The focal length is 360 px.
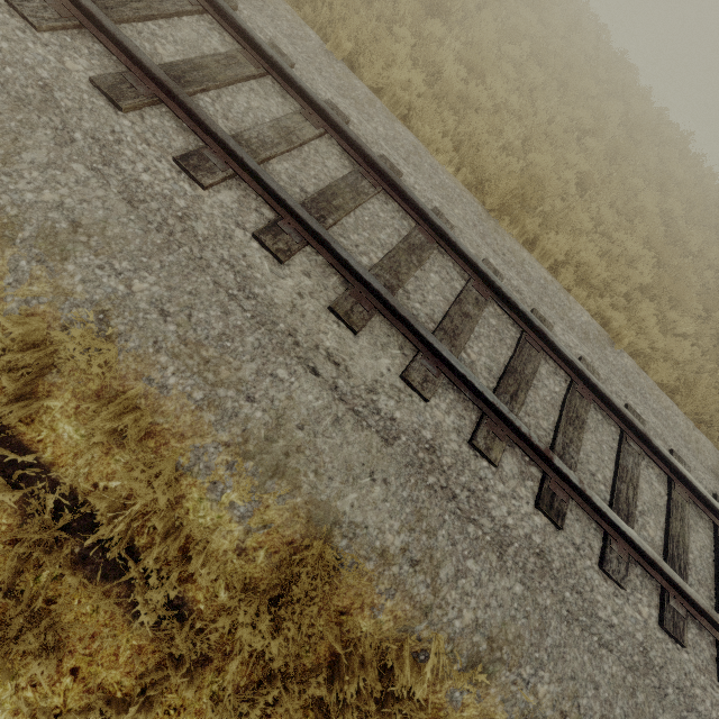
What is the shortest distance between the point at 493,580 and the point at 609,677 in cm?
163

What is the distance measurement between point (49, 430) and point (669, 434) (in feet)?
25.6

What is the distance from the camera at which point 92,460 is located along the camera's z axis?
280 cm

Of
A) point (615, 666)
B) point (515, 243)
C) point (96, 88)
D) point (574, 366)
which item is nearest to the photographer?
point (96, 88)

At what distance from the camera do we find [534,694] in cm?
322

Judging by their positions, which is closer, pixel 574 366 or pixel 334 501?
pixel 334 501

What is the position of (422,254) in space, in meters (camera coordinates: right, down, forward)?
(0.78, -1.29, 4.41)

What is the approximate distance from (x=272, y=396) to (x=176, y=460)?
0.89 meters

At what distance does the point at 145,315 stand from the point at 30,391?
39.5 inches

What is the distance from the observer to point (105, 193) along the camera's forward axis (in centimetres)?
313

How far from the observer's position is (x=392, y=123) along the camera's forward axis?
560 cm

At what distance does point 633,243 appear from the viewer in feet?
26.3

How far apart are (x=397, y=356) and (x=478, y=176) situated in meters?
4.89

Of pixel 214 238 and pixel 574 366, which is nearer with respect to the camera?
pixel 214 238

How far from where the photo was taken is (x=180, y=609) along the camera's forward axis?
2.76 meters

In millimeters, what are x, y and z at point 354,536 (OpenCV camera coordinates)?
(-42, 1484, 3016)

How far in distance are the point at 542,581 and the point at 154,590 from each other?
3.51 meters

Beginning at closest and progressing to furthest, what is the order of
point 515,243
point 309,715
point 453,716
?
point 309,715 < point 453,716 < point 515,243

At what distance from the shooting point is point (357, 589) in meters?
3.01

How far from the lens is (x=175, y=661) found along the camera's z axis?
262 centimetres

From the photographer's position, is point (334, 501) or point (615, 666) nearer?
point (334, 501)

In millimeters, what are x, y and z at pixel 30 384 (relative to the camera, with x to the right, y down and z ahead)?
(-2485, 191, 2719)

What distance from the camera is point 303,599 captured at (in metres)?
2.46
